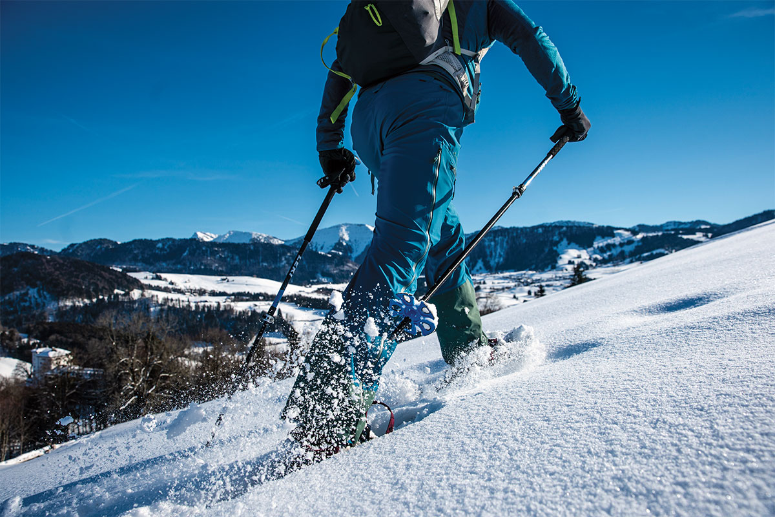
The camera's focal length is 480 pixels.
So how far away from us is the blue ski pants at (394, 256) in this picture? Reply in plain English. In camera coordinates, the blue ski pants at (394, 256) has a depth of 43 in.
Which is nearer to the camera, would you say: the teal jacket sleeve at (328, 107) or the spot at pixel (364, 331)? Reply in plain English. Weighing the teal jacket sleeve at (328, 107) against the spot at pixel (364, 331) for camera distance, the nearer is the spot at pixel (364, 331).
Need depth of the green backpack strap at (341, 75) from the camera. Reply in plain English. Seen from the camera, the green backpack strap at (341, 75) lies at a depth of 55 in.
i need the depth for the spot at pixel (367, 56)
Reply in plain English. The depth of the spot at pixel (367, 56) is 47 in.
Please tell me the depth of the spot at pixel (455, 33) as seen from the camera. Reply in plain English. The range from the camera to the spot at pixel (455, 33) is 47 in.
When you look at this picture and think about how far things are from the camera, which would you say is nearer, the pole shaft at (276, 303) or the spot at pixel (374, 46)? Reply in plain English. When the pole shaft at (276, 303) and the spot at pixel (374, 46) are compared by distance to the camera, the closer is the spot at pixel (374, 46).
